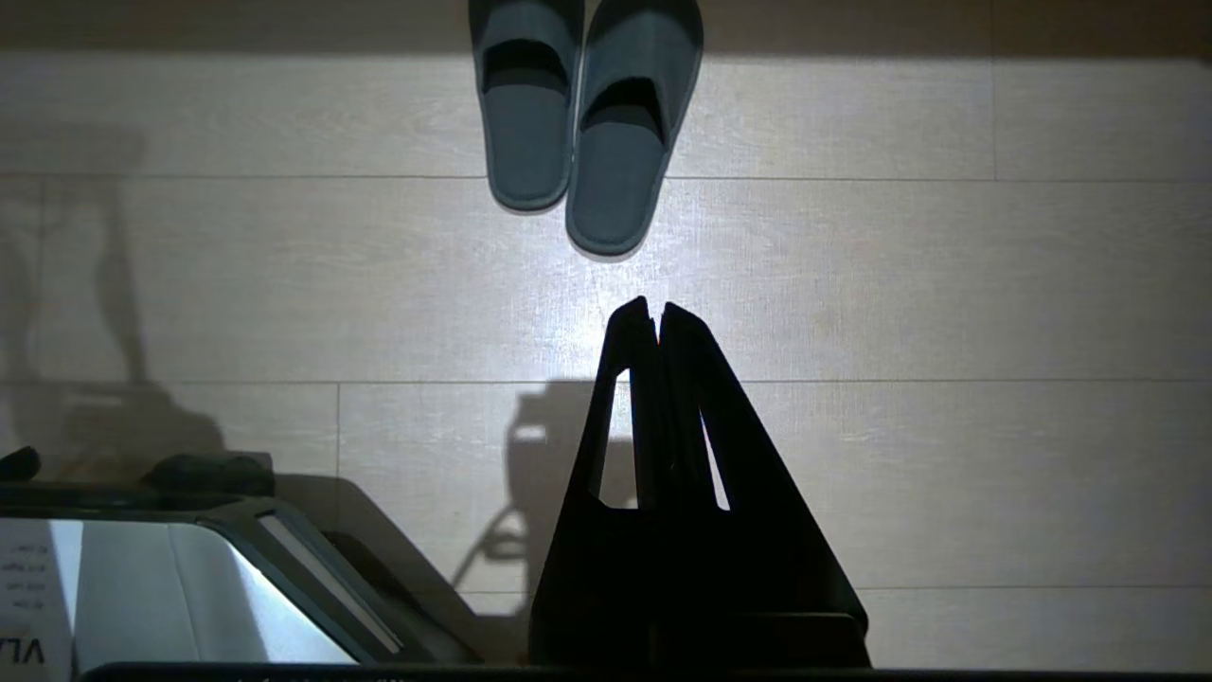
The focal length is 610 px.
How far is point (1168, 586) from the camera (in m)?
0.572
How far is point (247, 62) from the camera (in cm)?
58.3
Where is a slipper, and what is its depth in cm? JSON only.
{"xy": [524, 29], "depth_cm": 51.9}
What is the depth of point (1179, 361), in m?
0.585
